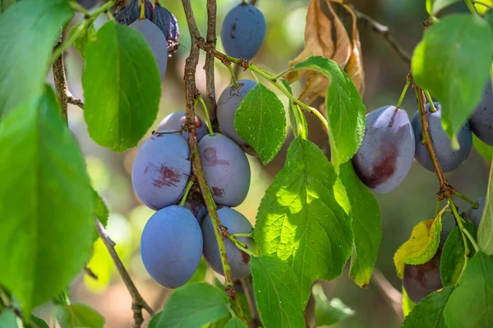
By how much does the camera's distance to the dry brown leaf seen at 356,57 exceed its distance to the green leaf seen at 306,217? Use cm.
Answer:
That's about 14.4cm.
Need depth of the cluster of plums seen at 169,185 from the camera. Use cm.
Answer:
Its depth is about 39.2cm.
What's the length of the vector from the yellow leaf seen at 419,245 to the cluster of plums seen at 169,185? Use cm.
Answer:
Roughly 13.1cm.
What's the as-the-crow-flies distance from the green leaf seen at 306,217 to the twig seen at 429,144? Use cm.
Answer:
It comes to 8.6cm.
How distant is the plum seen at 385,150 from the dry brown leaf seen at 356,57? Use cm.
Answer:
Around 12.9cm.
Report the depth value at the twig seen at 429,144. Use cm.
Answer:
That's 41.7cm.
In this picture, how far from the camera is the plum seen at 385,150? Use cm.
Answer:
Looks like 40.5cm.
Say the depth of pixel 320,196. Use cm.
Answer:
About 37.5cm from the camera.
